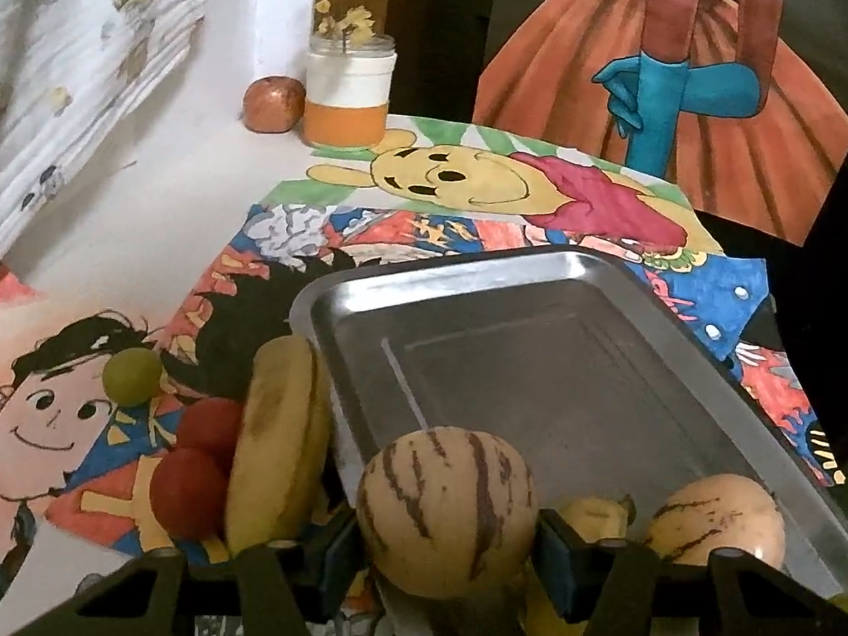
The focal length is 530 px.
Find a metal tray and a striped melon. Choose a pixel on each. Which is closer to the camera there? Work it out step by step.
Metal tray: pixel (547, 349), depth ≈ 27.3 cm
Striped melon: pixel (447, 504), depth ≈ 12.4 cm
Depths: 12.4 < 27.3
Closer to the camera: striped melon
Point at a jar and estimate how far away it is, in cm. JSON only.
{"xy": [348, 80], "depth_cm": 40.1}
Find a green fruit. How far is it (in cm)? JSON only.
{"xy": [132, 375], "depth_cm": 20.0}
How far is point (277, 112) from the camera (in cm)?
45.1
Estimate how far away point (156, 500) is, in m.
0.157
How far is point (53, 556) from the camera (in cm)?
14.8
